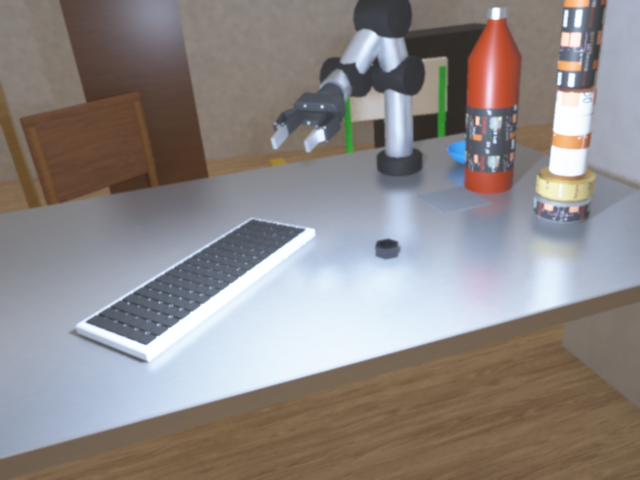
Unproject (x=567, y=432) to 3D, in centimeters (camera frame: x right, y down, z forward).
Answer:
(67.1, 52.2, 147.4)

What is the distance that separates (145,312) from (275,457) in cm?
94.2

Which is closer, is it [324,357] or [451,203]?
[324,357]

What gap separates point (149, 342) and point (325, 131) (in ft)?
1.529

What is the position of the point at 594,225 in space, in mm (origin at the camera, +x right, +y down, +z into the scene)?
(425, -22, 841)

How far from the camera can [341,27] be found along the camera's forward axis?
3812mm

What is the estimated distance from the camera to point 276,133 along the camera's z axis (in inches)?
36.82

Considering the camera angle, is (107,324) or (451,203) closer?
(107,324)

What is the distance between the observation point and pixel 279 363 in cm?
60.0

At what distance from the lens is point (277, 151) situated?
4149 mm

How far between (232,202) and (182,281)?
335 mm

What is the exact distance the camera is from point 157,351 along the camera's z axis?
63.0 cm

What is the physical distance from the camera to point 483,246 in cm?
80.9

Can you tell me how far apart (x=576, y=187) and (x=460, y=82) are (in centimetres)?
255.8

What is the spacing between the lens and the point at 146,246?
0.910 m

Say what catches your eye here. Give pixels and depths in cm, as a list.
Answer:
- can (561, 210): 84.3 cm
- nut (386, 249): 79.0 cm

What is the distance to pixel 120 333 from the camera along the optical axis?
2.132 ft
